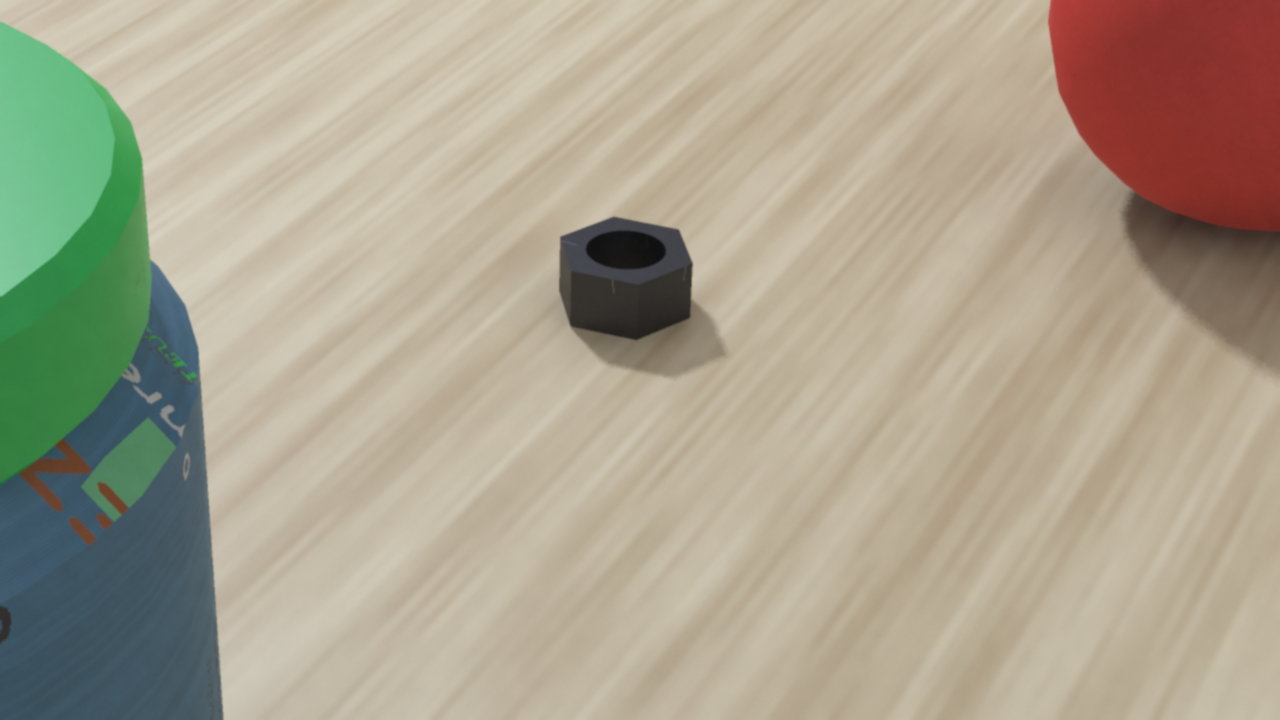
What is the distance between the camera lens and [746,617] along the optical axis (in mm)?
338

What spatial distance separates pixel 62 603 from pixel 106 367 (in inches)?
0.72

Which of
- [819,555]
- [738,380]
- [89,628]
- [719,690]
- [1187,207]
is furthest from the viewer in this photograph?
[1187,207]

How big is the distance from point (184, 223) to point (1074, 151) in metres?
0.16

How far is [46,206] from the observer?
0.19 m

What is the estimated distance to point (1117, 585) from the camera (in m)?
0.35

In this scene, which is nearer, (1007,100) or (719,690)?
(719,690)

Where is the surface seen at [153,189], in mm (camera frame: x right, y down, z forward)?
(-83, -29, 435)

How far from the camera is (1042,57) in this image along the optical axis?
0.49m

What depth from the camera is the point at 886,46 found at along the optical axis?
495 mm

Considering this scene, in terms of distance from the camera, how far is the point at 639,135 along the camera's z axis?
1.504 ft

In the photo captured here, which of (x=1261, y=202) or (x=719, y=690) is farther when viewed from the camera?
(x=1261, y=202)

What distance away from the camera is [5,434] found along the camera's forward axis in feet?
0.60

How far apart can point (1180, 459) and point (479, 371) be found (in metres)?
0.10

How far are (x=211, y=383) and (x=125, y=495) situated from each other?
19.1 centimetres

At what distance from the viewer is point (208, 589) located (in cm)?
21.7

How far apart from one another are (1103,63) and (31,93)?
238 millimetres

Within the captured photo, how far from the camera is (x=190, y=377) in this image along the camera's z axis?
20.9cm

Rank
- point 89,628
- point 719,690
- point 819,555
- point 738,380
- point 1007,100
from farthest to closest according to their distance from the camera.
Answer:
point 1007,100 > point 738,380 > point 819,555 > point 719,690 > point 89,628

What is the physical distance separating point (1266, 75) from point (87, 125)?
0.781 ft

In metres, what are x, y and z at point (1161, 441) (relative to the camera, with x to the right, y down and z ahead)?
(0.077, 0.012, 0.378)

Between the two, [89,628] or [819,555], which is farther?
[819,555]

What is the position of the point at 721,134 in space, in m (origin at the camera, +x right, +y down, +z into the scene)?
(0.015, -0.041, 0.460)
